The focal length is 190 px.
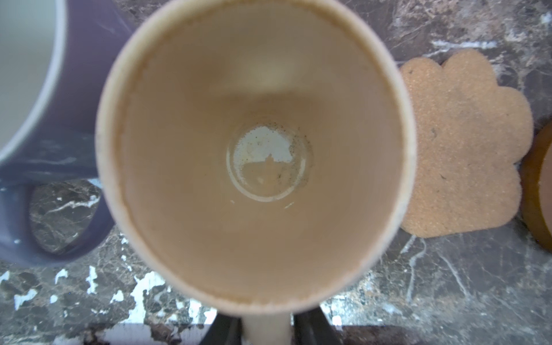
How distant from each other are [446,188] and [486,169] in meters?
0.03

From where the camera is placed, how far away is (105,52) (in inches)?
2.62

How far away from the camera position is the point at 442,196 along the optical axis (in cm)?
13.8

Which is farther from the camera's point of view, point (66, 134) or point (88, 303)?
point (88, 303)

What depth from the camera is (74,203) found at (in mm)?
150

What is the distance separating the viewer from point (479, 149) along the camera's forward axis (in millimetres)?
138

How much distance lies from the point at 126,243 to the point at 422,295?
0.23 metres

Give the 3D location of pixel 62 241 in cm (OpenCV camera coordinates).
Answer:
(-16.1, 5.0, 15.0)

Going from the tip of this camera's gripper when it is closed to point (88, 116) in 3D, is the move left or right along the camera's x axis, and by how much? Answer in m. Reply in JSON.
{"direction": "left", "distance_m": 0.062}

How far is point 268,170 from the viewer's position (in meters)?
0.13

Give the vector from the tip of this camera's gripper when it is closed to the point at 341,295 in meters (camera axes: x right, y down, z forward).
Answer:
(0.056, 0.037, 0.053)

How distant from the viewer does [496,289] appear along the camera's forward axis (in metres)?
0.14

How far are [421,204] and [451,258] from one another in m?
0.05

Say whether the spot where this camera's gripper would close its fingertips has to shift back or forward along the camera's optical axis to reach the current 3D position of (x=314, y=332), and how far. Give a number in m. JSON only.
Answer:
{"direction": "back", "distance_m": 0.034}

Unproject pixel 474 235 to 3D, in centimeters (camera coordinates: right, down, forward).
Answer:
(15.4, 4.4, 14.5)

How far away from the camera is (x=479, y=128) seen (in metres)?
0.14

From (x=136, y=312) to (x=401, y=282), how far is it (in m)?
0.20

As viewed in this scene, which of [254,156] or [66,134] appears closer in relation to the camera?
[66,134]

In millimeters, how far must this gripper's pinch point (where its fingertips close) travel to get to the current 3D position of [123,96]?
90

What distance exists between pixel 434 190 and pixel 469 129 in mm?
47

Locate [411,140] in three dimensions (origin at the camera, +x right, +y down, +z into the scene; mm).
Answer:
(37, -8, 50)

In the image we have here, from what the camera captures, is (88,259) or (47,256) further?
(88,259)

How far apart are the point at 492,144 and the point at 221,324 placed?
201mm

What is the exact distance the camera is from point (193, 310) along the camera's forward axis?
0.489 feet

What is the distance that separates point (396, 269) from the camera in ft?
0.48
